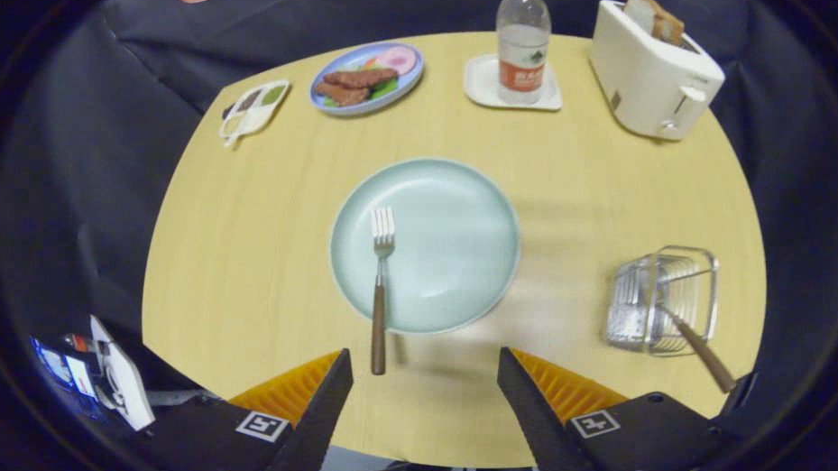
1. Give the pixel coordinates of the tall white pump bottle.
can't see any tall white pump bottle
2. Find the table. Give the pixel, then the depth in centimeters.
<248, 262>, 35.8 centimeters
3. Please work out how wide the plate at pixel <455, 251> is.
approx. 20.5 centimeters
